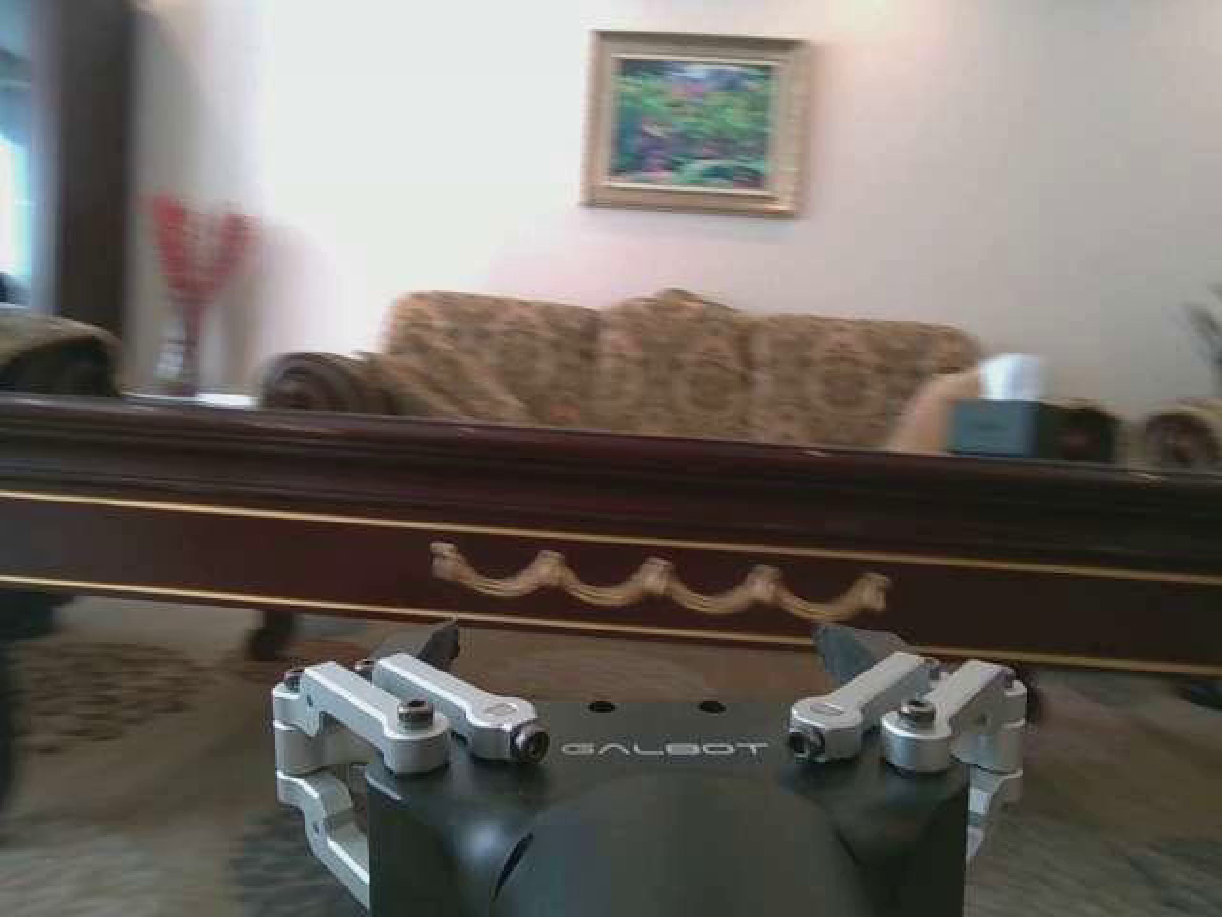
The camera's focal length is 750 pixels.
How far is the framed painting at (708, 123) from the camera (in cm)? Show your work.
Real size ≈ 81.7 cm
Edges: (588, 117), (805, 128)
Size in pixels = √((805 - 588)² + (128 - 117)²) = 217 px
Depth = focal length × real size / size in pixels = 750 × 81.7 / 217 = 282.4 cm
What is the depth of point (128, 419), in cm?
74.5
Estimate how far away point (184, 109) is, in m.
2.92
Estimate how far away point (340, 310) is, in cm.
292.8
